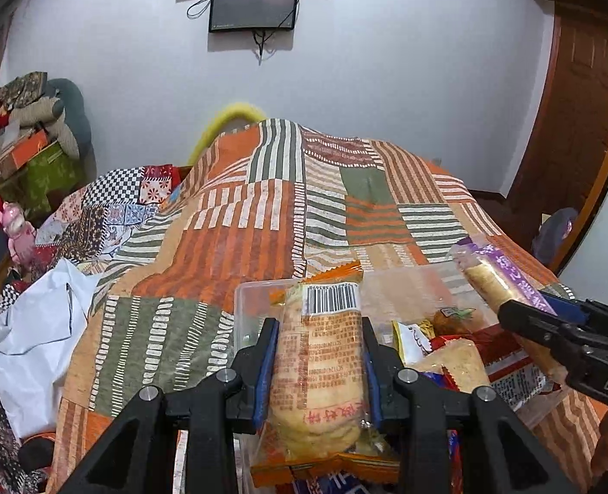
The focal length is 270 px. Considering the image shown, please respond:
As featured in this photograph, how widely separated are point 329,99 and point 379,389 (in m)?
1.449

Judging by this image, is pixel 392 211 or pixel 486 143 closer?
pixel 392 211

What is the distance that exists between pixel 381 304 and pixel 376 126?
56.94 inches

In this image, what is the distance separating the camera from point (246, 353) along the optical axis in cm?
9.0

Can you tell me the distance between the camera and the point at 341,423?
7.2 centimetres

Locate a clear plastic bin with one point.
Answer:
(249, 307)

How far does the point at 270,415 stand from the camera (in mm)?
77

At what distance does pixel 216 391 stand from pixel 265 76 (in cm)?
139.2

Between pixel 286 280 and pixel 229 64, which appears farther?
pixel 229 64

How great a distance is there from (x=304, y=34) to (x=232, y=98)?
488 millimetres

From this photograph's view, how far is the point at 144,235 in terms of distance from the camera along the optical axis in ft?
1.247

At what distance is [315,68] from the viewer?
1.124 m

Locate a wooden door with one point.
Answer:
(577, 122)

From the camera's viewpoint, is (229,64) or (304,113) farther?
(304,113)

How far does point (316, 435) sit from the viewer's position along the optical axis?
0.232ft

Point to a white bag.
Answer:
(29, 324)

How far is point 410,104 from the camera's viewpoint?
130.6cm

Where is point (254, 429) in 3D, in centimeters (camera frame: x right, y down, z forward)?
(-1.6, 5.4, 6.4)

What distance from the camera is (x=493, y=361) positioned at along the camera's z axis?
0.473 feet

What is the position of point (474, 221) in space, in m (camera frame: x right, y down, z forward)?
(0.349, -0.056, 0.461)

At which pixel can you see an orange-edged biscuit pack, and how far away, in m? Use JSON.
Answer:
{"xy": [318, 367], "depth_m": 0.086}
